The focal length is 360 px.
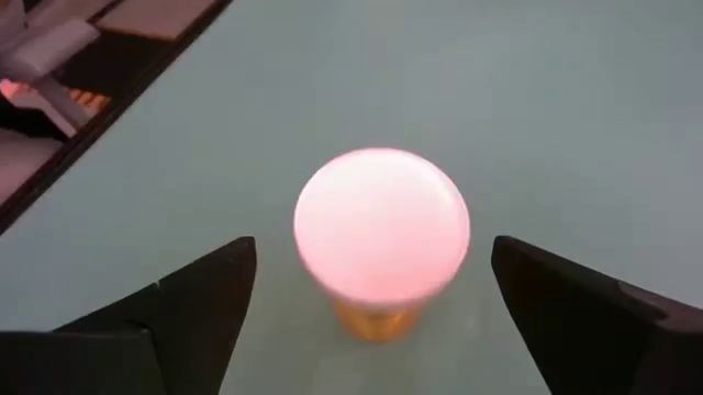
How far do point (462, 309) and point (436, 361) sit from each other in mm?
23

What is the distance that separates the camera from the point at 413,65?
222mm

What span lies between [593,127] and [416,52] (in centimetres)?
11.1

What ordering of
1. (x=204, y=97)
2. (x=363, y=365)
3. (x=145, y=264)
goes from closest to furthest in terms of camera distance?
1. (x=363, y=365)
2. (x=145, y=264)
3. (x=204, y=97)

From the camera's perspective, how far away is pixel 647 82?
0.202 metres

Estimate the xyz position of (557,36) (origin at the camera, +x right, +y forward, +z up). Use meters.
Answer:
(0.136, 0.229, 0.105)

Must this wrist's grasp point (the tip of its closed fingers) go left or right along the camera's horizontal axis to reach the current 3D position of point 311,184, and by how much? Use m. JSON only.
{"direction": "left", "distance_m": 0.021}

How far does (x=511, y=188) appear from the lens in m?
0.170

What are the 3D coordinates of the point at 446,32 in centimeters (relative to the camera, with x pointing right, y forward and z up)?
(6.5, 23.8, 11.1)

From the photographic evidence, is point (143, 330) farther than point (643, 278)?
No

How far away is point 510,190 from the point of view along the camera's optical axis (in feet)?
0.555

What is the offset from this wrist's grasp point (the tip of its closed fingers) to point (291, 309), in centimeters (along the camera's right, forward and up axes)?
(-3.4, 3.5, -2.7)

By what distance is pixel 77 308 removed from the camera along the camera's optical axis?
0.148m

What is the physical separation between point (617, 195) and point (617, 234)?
0.83 inches

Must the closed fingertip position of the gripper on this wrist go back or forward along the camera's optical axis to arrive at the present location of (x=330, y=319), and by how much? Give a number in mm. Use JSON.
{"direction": "forward", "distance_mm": 32}

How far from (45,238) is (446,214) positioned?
186 mm

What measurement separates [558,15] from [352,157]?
0.755 ft

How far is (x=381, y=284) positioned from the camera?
0.273 feet

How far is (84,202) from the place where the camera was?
0.177 meters

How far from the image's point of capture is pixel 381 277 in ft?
0.275

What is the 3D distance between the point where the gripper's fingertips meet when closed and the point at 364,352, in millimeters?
47

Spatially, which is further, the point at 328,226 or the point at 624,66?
the point at 624,66

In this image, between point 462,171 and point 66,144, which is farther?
point 66,144

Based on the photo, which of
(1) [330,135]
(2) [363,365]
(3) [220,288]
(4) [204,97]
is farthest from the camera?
(4) [204,97]

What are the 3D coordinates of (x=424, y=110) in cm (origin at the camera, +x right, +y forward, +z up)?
(4.2, 20.0, 4.9)

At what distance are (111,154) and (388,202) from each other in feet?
0.576

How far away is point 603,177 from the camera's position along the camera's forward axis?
0.170 metres
